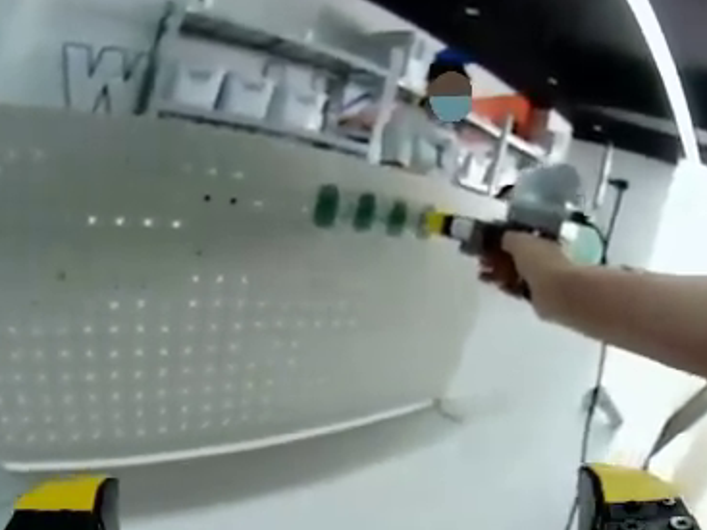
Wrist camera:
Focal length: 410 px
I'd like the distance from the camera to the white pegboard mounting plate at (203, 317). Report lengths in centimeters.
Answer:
38.6 centimeters
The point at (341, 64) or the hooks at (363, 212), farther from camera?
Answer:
the point at (341, 64)
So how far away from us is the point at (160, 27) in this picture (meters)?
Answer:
2.171 meters
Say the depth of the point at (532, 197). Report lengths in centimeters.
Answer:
38.3 centimeters
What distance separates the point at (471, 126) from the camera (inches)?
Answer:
148.1 inches
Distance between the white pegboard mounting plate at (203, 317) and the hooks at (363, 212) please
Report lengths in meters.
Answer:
0.207 meters
